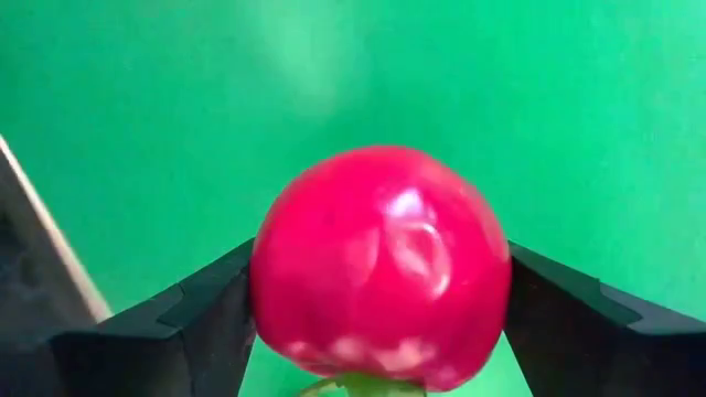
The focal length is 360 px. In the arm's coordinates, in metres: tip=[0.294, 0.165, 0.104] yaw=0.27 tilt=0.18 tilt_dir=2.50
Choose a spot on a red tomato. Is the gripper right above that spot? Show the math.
Red tomato: at (381, 263)
Spot straight below the gripper: (387, 259)
Error right in the image ≈ -0.002 m
Error up in the image ≈ 0.009 m
Image right, in the arm's axes = (cos(yaw), sin(yaw)) = (cos(0.27), sin(0.27)) = (0.964, 0.267)
Image up, in the arm's axes = (-sin(yaw), cos(yaw)) = (-0.267, 0.964)
Move = error right × image right + error up × image up = -0.002 × (0.964, 0.267) + 0.009 × (-0.267, 0.964) = (-0.004, 0.008) m
Goal = tip + move = (0.294, 0.165) + (-0.004, 0.008) = (0.290, 0.173) m
Distance to move = √((-0.004)² + 0.008²) = 0.009 m
Lined up (within 0.02 m)? 0.009 < 0.02, so yes
